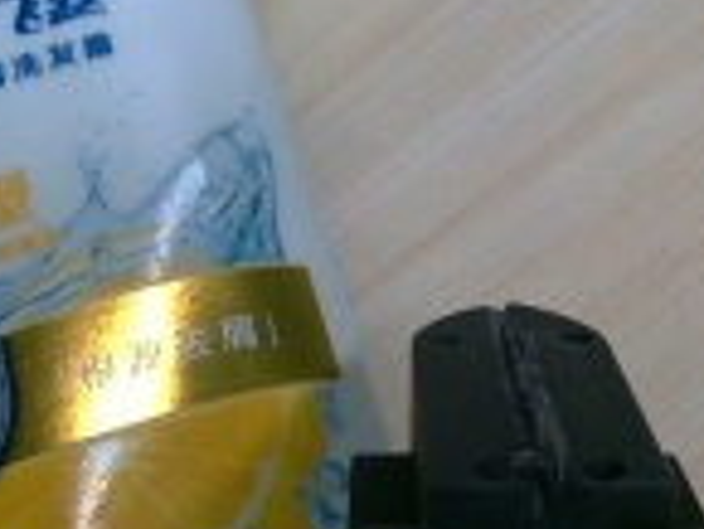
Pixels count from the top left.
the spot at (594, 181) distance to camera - 15 centimetres
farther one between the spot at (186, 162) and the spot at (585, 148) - the spot at (585, 148)
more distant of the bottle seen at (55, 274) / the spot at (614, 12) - the spot at (614, 12)
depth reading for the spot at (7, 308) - 11 centimetres
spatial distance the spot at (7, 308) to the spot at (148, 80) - 3 centimetres
